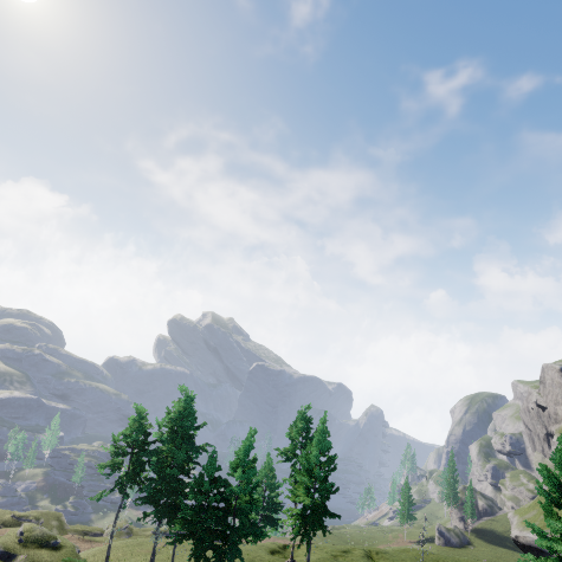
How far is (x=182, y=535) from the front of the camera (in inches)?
987

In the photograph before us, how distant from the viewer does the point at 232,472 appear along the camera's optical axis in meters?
26.9

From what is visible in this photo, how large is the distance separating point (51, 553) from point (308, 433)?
21.7m

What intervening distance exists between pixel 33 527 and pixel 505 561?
6758 centimetres

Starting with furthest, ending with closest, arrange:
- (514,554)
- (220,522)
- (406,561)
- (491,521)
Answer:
1. (491,521)
2. (514,554)
3. (406,561)
4. (220,522)

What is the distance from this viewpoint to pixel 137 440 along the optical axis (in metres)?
30.8

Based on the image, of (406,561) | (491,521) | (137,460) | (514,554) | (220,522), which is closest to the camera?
(220,522)

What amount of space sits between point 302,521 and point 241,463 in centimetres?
855

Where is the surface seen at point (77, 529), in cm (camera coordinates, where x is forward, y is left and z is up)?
(5689, 3064, -3816)

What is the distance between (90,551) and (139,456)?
43.8 feet

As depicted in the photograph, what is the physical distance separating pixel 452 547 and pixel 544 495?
55630 mm

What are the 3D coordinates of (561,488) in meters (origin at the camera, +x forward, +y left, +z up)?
(20.18, -16.06, -12.00)

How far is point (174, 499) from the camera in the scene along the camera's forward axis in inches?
1178

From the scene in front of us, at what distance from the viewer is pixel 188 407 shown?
101 feet

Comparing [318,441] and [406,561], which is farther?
[406,561]

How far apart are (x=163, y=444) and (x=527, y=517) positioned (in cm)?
4989

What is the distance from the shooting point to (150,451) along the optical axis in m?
29.7

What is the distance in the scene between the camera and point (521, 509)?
5088 centimetres

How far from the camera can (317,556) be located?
3501cm

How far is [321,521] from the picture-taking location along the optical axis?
92.2 feet

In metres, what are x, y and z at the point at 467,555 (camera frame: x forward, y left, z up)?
(58.08, -30.78, -45.51)

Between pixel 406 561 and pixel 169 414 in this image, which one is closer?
pixel 169 414

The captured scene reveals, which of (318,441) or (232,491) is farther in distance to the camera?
(318,441)
